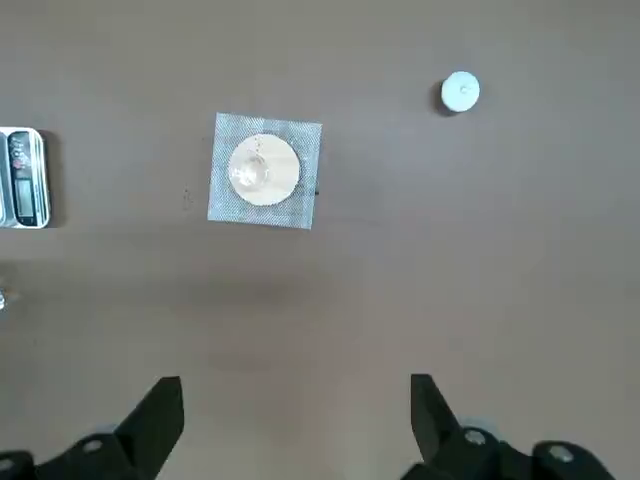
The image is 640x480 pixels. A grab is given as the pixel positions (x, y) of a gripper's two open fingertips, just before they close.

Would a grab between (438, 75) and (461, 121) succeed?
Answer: Yes

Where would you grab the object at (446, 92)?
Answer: [[441, 74], [467, 117]]

